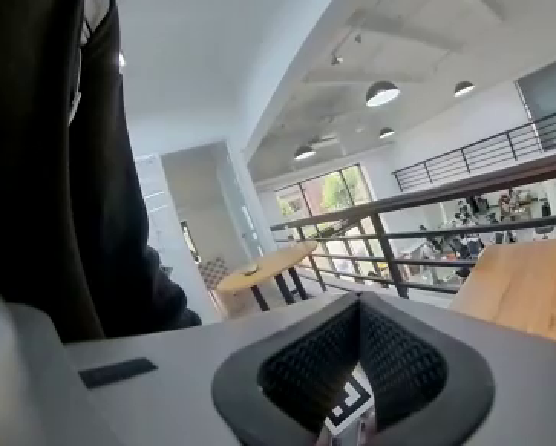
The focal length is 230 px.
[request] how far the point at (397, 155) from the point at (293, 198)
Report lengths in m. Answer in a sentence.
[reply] The real-world distance between the point at (397, 155) and the point at (293, 198) is approximately 3.74 metres.
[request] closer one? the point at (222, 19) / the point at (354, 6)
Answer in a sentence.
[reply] In this photo, of the point at (222, 19) and the point at (354, 6), the one closer to the camera is the point at (354, 6).
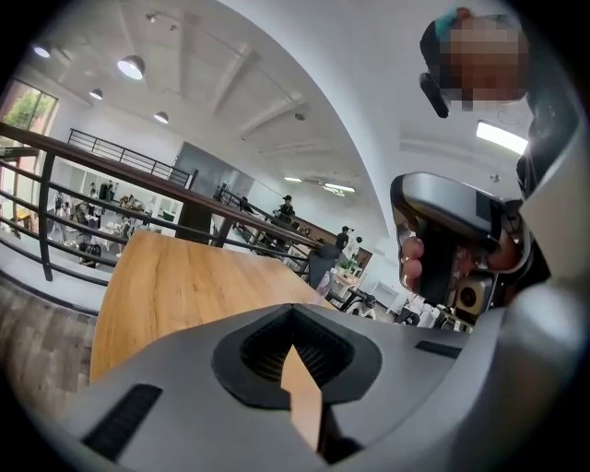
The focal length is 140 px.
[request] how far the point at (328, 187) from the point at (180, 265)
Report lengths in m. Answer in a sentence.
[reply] The real-world distance between the point at (328, 187) and the point at (180, 265) is approximately 4.67 metres.
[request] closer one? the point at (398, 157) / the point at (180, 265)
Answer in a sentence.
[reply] In this photo, of the point at (398, 157) and the point at (180, 265), the one closer to the camera is the point at (180, 265).
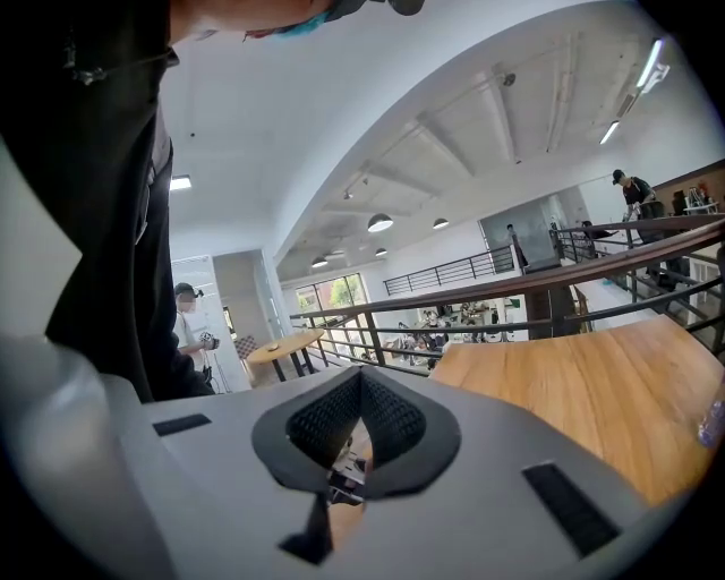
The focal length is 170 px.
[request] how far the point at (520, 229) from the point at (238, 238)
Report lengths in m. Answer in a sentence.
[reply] The real-world distance between the point at (520, 229) and the point at (238, 238) is approximately 7.17 metres.
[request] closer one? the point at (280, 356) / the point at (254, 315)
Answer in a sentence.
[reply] In this photo, of the point at (280, 356) and the point at (254, 315), the one closer to the camera is the point at (280, 356).
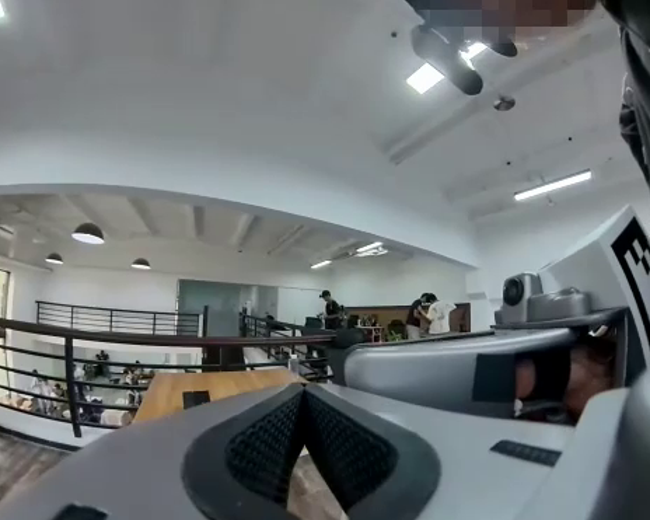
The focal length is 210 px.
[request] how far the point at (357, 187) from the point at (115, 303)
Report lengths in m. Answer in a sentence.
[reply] The real-world distance between the point at (357, 187) and the point at (115, 303) is approximately 7.01 metres.
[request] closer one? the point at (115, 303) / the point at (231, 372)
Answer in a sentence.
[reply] In this photo, of the point at (115, 303) and the point at (231, 372), the one closer to the camera is the point at (231, 372).
